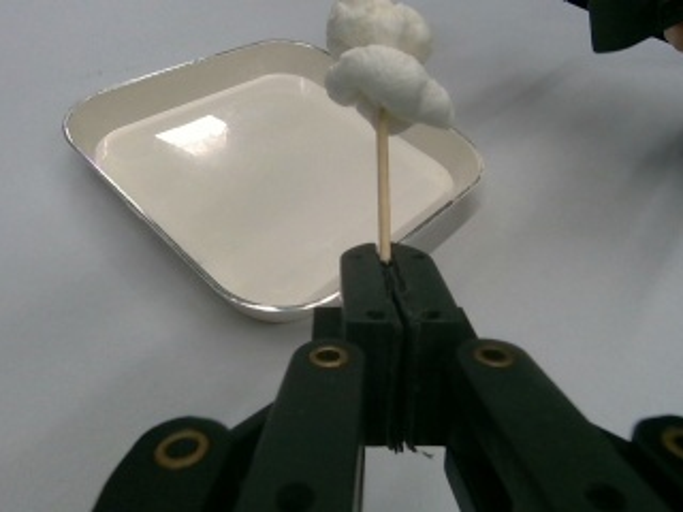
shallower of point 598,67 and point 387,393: Point 387,393.
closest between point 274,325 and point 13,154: Point 274,325.
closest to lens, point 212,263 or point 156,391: Point 156,391.
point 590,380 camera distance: 175 millimetres.
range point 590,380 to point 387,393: 130 millimetres.
